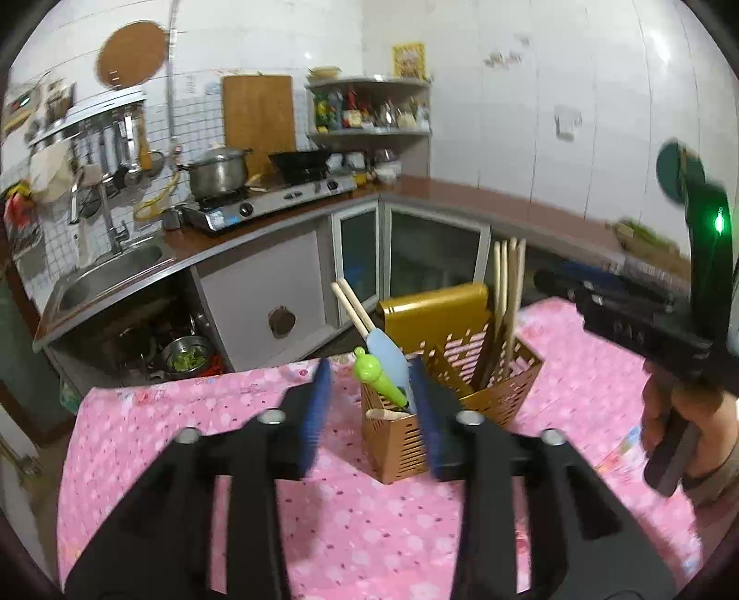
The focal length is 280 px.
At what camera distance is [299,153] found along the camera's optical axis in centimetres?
111.6

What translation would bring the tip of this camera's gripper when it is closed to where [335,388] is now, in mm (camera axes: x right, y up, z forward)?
(-43, -86, 221)

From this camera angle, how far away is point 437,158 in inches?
63.11

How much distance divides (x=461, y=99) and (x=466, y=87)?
0.092m

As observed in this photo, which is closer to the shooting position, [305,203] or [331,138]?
[305,203]

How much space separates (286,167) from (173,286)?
713 millimetres

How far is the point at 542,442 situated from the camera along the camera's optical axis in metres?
0.060

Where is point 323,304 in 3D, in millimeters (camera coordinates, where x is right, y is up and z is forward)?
(-225, -49, 1387)

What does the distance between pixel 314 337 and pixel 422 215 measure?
777mm

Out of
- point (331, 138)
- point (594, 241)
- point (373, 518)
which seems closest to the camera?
point (373, 518)

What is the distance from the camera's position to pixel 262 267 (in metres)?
1.028

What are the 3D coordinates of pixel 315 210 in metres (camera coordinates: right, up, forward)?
(-0.208, 0.325, 1.059)

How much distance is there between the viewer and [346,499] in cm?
22.7

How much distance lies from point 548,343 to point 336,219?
953mm

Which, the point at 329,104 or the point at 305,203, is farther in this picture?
the point at 329,104

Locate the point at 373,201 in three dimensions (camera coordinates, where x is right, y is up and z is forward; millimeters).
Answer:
(18, 436, 1293)

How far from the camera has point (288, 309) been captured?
47.66 inches

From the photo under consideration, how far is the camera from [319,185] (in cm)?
111.7

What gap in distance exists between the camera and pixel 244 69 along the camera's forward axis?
3.345ft

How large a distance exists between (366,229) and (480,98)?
1.026 metres

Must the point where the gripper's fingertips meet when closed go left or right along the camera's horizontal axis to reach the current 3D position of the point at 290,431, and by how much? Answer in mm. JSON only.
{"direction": "left", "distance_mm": 23}

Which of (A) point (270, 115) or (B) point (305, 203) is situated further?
(A) point (270, 115)

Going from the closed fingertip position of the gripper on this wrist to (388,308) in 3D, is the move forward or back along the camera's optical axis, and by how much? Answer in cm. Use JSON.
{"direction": "forward", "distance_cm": 9.8}

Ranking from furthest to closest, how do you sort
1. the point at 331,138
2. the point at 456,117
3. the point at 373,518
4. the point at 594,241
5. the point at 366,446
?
1. the point at 331,138
2. the point at 456,117
3. the point at 594,241
4. the point at 366,446
5. the point at 373,518

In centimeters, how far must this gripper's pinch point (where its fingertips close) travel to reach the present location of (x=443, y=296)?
13.5

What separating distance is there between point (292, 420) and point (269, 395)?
29.4 centimetres

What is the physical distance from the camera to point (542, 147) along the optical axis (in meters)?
1.157
